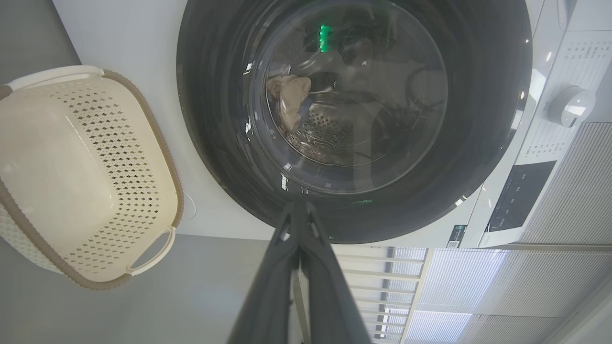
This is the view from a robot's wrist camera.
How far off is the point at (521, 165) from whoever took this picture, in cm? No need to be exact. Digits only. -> 34
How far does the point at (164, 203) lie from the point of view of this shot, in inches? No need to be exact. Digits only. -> 18
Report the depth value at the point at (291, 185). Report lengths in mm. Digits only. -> 408
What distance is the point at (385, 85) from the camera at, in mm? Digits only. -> 340
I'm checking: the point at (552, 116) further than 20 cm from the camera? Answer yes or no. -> yes
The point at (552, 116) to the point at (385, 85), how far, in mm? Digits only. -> 226
